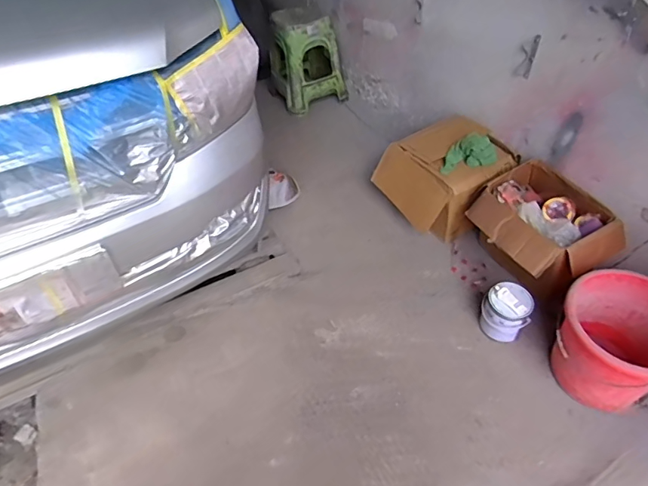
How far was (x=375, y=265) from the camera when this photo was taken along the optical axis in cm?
201.5

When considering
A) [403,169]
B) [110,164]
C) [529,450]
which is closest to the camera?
[110,164]

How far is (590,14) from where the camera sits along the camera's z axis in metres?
1.53

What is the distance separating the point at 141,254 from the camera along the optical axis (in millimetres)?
1303

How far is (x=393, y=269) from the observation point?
1.99 m

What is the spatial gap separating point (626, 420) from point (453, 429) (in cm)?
56.8

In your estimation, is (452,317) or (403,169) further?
(403,169)

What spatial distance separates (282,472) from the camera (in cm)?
134.2

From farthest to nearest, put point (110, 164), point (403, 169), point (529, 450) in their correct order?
point (403, 169) → point (529, 450) → point (110, 164)

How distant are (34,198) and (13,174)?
6.4cm

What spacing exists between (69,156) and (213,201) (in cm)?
39.5

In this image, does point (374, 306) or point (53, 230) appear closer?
point (53, 230)

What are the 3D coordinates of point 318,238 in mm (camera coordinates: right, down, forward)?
(-22, -23, 2143)

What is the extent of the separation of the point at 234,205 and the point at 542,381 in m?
1.21

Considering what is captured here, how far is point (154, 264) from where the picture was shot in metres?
1.34

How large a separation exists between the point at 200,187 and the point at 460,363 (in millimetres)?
1049

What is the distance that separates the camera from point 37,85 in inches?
41.10

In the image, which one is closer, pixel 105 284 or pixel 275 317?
pixel 105 284

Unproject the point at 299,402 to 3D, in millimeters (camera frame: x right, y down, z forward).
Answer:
(-77, 523, 1518)

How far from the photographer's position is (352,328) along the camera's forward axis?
5.743 feet

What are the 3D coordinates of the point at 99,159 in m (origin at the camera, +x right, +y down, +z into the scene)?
(-0.514, -0.192, 1.100)

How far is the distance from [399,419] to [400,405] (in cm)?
4.8

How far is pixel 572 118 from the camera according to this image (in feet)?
5.75
